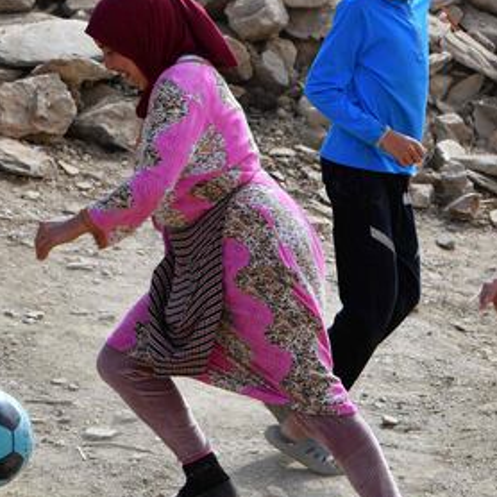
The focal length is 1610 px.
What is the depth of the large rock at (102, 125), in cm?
866.4
